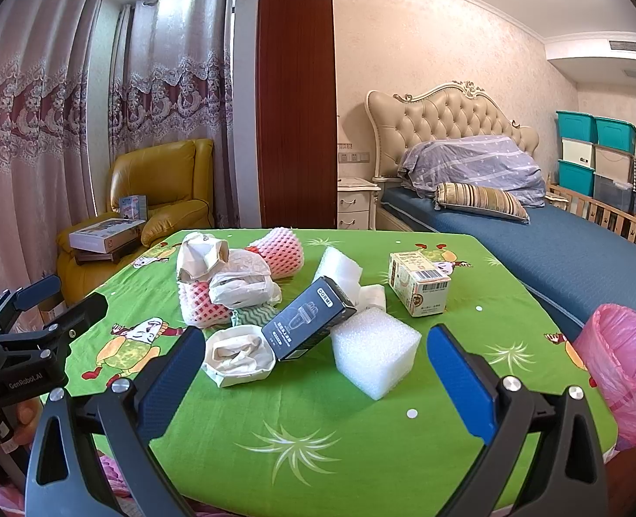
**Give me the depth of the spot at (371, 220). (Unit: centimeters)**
188 cm

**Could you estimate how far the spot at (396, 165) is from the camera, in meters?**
1.97 m

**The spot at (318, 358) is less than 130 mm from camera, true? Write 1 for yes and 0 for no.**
0

